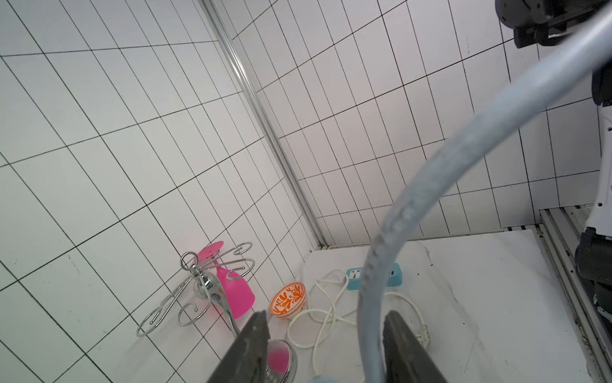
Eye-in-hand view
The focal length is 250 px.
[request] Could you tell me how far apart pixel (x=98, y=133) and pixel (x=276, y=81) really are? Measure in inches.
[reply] They're about 18.2 in apart.
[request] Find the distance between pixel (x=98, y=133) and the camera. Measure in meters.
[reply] Somewhere near 0.527 m.
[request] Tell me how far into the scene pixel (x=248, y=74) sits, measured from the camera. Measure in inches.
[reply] 31.9 in, roughly.
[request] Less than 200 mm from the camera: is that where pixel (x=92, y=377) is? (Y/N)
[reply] N
